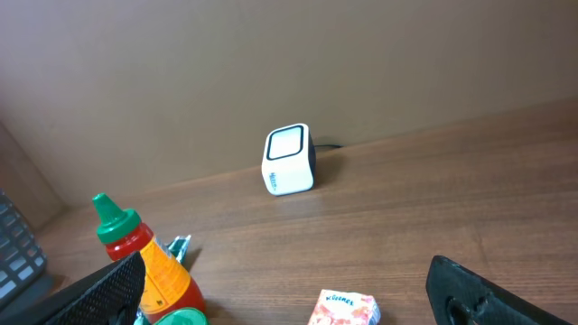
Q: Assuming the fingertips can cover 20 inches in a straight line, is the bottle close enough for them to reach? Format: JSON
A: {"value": true}
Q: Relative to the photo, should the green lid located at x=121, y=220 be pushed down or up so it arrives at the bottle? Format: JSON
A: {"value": "down"}
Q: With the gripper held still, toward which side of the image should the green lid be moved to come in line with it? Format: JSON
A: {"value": "right"}
